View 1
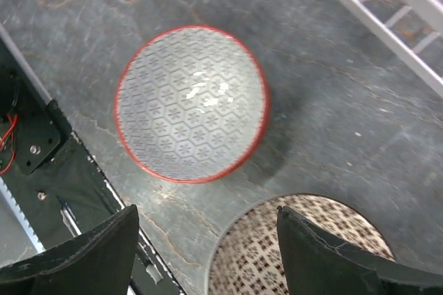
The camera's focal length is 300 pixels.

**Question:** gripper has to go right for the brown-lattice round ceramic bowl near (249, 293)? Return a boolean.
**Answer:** true

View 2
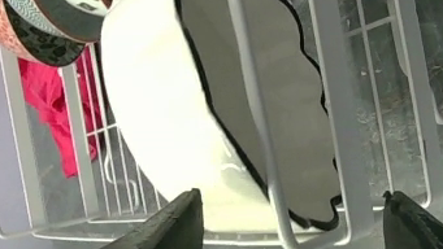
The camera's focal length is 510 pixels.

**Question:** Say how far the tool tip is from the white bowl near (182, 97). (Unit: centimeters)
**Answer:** roughly 5.0 centimetres

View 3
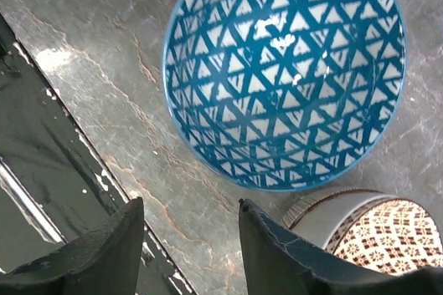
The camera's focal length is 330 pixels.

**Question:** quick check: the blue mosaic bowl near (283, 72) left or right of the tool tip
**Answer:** right

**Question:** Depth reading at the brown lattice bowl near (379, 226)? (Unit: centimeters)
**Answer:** roughly 23.9 centimetres

